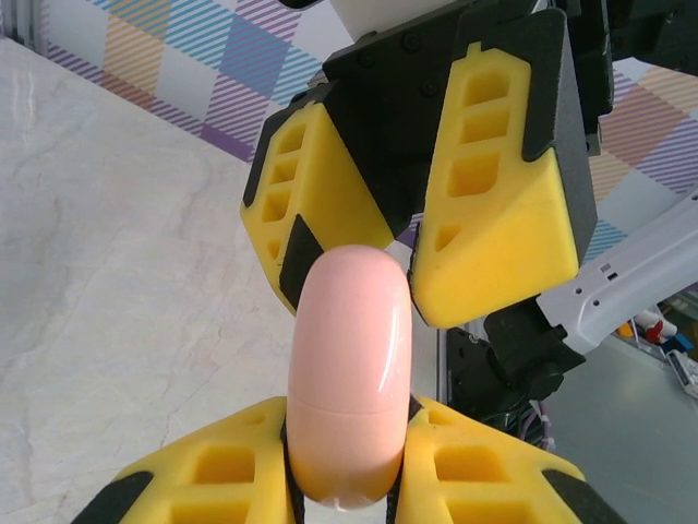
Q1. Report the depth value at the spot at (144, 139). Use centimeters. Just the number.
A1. 57.7

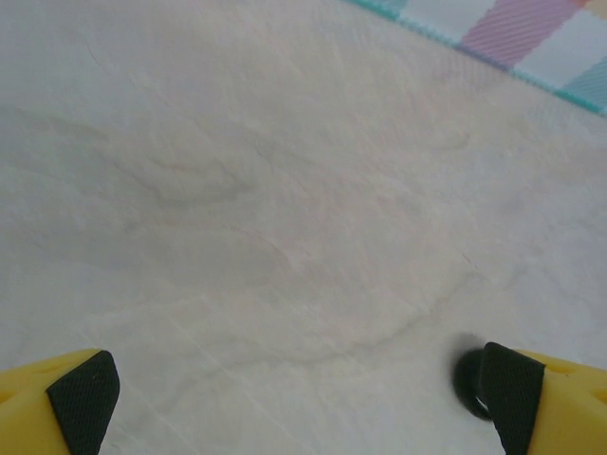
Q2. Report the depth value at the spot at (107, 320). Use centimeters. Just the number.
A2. 19.8

